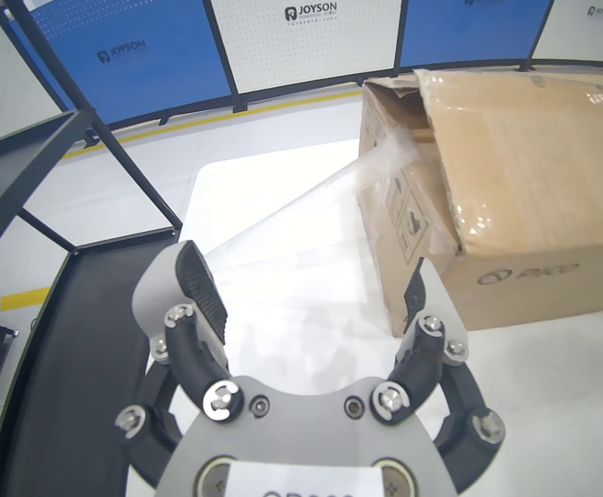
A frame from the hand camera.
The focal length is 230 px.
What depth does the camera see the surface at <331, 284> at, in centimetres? 28.6 centimetres
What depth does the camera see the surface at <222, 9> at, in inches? 60.3 inches
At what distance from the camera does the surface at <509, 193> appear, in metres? 0.132 metres
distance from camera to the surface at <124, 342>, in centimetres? 46.7 centimetres
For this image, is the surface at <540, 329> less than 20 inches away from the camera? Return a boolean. true
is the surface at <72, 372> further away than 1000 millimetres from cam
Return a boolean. false
